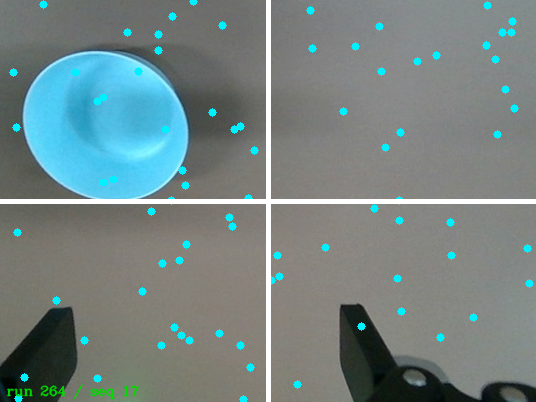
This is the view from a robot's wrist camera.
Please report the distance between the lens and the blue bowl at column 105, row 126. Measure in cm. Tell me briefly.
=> The blue bowl at column 105, row 126 has a depth from the camera of 37.3 cm.
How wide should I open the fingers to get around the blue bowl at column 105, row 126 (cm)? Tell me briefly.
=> The blue bowl at column 105, row 126 measures 11.9 cm across.
